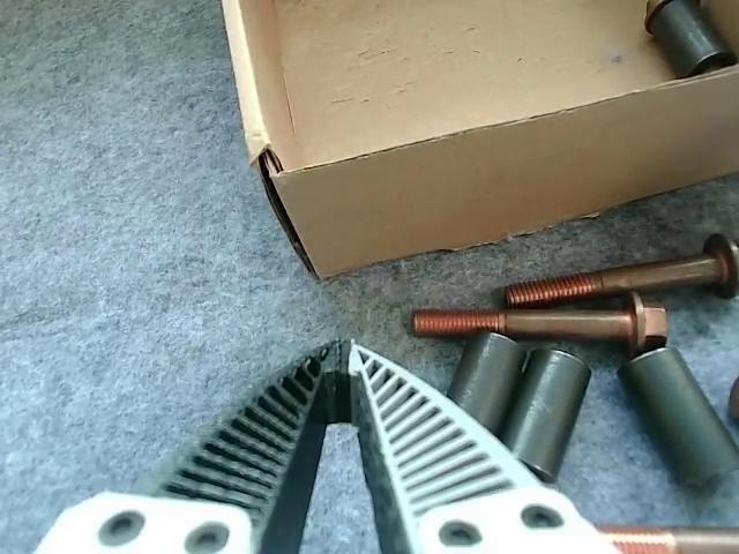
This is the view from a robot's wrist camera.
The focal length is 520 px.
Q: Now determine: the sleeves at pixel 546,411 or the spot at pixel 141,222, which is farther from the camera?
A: The spot at pixel 141,222 is further.
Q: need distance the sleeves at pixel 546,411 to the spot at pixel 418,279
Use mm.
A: That's roughly 62 mm.
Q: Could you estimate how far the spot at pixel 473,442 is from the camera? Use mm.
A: Roughly 92 mm from the viewpoint.
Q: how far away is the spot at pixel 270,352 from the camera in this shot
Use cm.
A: Its depth is about 17.5 cm.
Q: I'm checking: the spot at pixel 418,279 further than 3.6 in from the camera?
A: Yes.
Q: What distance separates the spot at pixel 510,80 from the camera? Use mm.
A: Roughly 214 mm.
